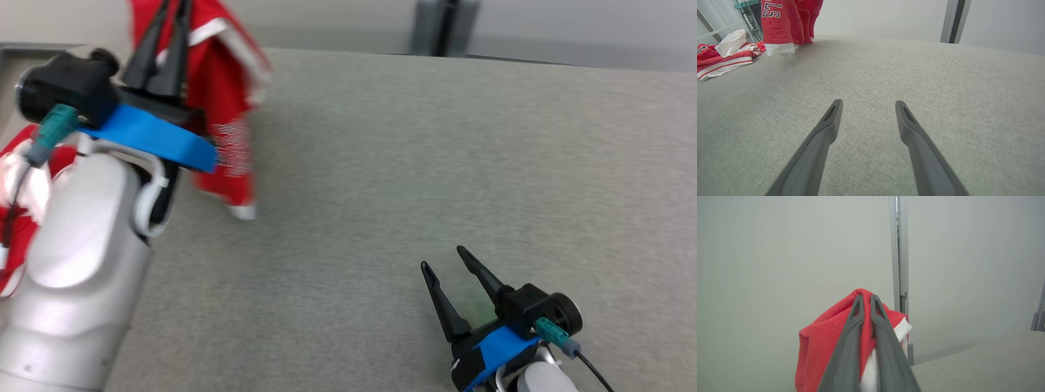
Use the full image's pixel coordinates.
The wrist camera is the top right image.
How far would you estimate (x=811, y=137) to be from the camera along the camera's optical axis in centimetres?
7.1

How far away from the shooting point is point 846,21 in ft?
2.250

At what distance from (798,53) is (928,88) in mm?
307

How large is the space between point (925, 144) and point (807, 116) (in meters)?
0.136

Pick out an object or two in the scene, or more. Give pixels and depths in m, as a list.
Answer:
- red garment (779, 25): 0.247 m

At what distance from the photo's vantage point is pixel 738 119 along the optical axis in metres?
0.176

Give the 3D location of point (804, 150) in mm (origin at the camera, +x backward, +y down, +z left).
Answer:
(-63, 26, 32)

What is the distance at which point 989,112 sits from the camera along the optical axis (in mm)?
128

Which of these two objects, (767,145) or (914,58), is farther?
(914,58)

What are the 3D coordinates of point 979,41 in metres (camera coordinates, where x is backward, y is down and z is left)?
(-0.471, -0.201, -0.396)

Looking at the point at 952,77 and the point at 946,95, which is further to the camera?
the point at 952,77

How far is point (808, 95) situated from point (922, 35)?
0.540 m

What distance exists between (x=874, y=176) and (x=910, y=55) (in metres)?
0.205

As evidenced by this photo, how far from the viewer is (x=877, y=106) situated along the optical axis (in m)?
0.153

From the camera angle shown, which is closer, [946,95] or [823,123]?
[823,123]

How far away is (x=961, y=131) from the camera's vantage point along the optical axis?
0.117 m

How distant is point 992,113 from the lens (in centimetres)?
12.6

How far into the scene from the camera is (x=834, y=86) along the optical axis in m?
0.193
